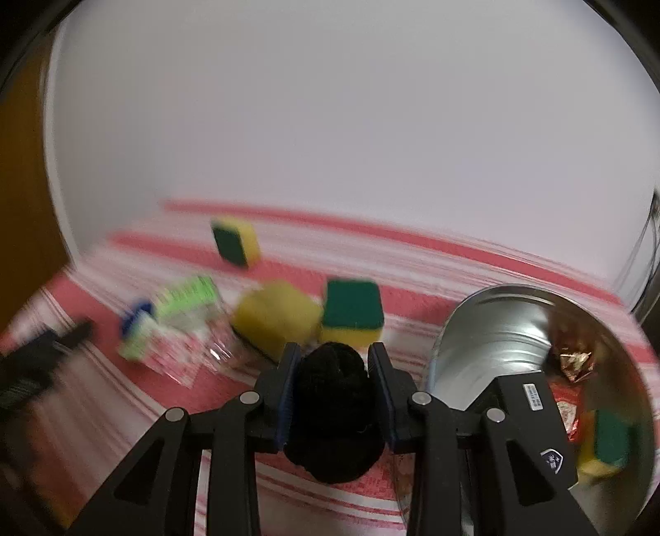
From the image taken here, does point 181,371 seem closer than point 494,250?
Yes

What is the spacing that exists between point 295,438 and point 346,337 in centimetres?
12.4

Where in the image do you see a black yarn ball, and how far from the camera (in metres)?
(332, 412), 0.089 metres

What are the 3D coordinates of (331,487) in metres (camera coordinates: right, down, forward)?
(-0.003, 0.132, 0.126)

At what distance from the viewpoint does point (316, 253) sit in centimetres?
35.5

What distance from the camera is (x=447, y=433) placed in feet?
0.191

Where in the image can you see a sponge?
(606, 445)

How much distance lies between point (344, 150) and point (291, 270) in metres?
0.238

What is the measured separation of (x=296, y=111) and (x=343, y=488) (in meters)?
0.504

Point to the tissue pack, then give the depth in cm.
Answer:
(186, 297), 22.1 cm

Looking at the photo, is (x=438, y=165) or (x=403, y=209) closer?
(x=438, y=165)

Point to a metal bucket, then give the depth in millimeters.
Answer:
[495,330], 209 millimeters

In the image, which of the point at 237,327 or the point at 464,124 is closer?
the point at 237,327

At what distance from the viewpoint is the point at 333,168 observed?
0.423 m

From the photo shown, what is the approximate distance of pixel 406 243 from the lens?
401 mm

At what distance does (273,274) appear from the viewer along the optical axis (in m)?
0.309

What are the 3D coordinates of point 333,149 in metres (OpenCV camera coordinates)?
(-0.004, -0.231, 0.402)

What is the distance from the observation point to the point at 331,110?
359 mm

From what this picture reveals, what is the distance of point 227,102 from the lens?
1.229 feet

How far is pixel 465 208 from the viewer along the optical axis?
1.318 feet

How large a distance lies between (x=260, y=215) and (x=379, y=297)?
1.062 ft
